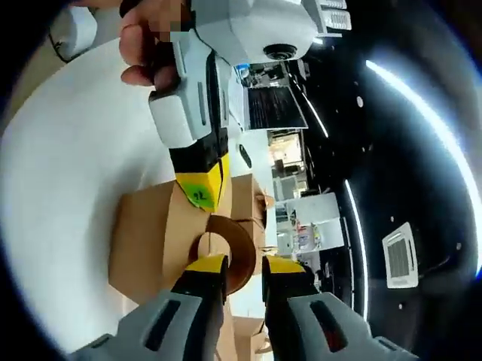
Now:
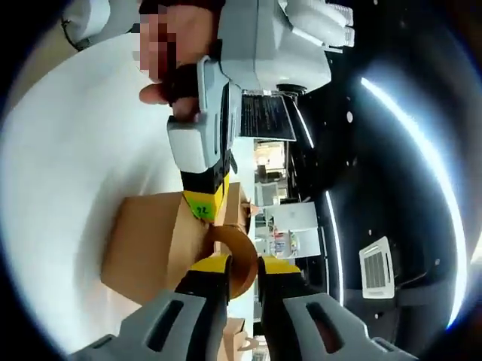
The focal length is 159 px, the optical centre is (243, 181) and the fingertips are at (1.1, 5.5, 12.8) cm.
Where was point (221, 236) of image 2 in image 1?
[220, 228]
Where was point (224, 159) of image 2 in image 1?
[218, 135]
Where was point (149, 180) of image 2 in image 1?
[148, 176]
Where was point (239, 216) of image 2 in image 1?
[254, 209]
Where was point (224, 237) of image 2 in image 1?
[222, 229]
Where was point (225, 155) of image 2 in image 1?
[219, 132]
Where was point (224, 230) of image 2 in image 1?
[222, 220]
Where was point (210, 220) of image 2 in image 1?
[210, 209]
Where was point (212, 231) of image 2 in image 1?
[212, 222]
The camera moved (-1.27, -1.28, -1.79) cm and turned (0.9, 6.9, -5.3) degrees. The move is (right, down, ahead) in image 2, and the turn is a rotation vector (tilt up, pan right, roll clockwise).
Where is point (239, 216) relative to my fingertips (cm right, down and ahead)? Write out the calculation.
Match in image 1: (254, 209)
Lens distortion: small
Corrected for the turn = (254, 209) rotated by (-0.9, -6.9, 5.3) degrees = (232, 212)
Parallax in x = 232 - 239 = -7 px, too small to triangulate
Depth by eye ≈ 31.0 cm
Right of the camera = (x - centre x) · depth / focal length = (239 - 243) · 31.0 / 159 = -0.8 cm
Down from the camera = (y - centre y) · depth / focal length = (216 - 181) · 31.0 / 159 = 6.8 cm
Offset = (right, down, depth) - fingertips = (-0.8, 6.8, 31.0) - (1.1, 5.5, 12.8) = (-1.9, 1.3, 18.2) cm
Would closing now pinch that exact spot? no
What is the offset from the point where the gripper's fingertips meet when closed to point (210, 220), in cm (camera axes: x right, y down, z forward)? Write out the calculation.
Match in image 1: (210, 209)
Lens distortion: small
Corrected for the turn = (210, 209) rotated by (-0.9, -6.9, 5.3) degrees = (187, 208)
Parallax in x = 187 - 210 = -23 px
Pixels from centre = 187 - 243 = -56 px
Depth = (focal length · move right - pixels from centre · move ahead) / parallax = (159 · (-1.27) - (-56) · (-1.79)) / (-23) = (-201.93 - 100.24) / (-23) = -302.17 / (-23) = 13.1 cm
Right of the camera = (x - centre x) · depth / focal length = (210 - 243) · 13.1 / 159 = -2.7 cm
Down from the camera = (y - centre y) · depth / focal length = (220 - 181) · 13.1 / 159 = 3.2 cm
Offset = (right, down, depth) - fingertips = (-2.7, 3.2, 13.1) - (1.1, 5.5, 12.8) = (-3.8, -2.3, 0.3) cm
Would closing now pinch that exact spot? no
